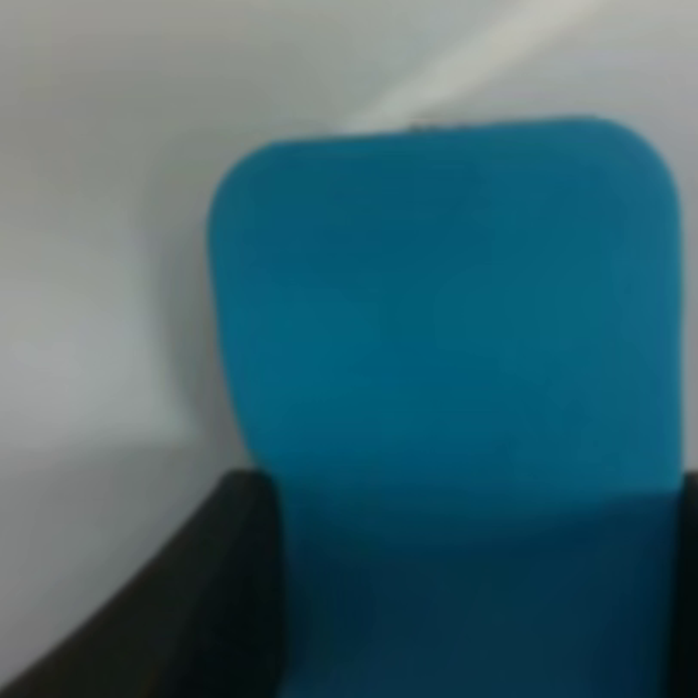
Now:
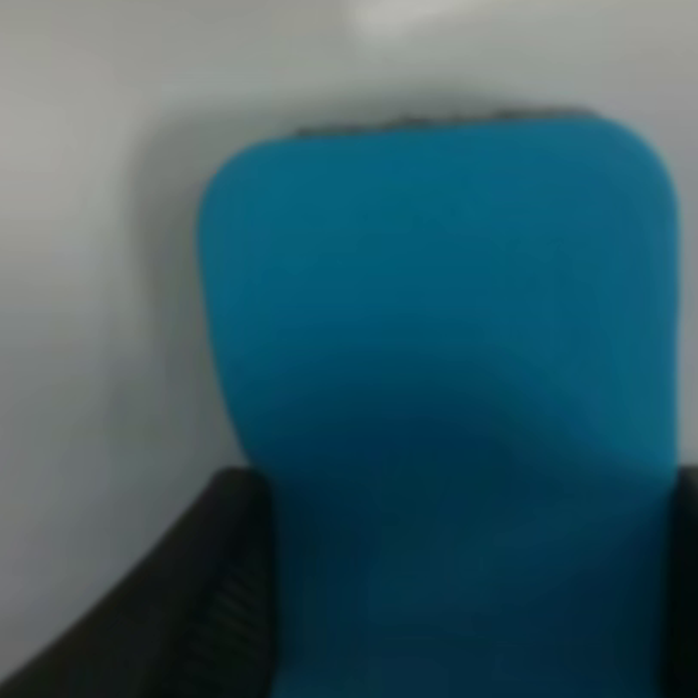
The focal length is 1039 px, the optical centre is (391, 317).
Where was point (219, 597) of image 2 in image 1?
on the gripper
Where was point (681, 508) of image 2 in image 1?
on the gripper
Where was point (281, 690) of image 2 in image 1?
moved
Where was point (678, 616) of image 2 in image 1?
on the gripper
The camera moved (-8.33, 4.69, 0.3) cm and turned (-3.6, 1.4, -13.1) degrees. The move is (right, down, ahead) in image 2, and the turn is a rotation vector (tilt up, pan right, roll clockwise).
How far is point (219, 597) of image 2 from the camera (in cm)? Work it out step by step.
In image 1: it moves with the camera, so can't triangulate
Depth by eye ≈ 9.8 cm
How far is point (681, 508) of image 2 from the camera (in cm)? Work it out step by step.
In image 1: it moves with the camera, so can't triangulate
Depth by eye ≈ 11.2 cm
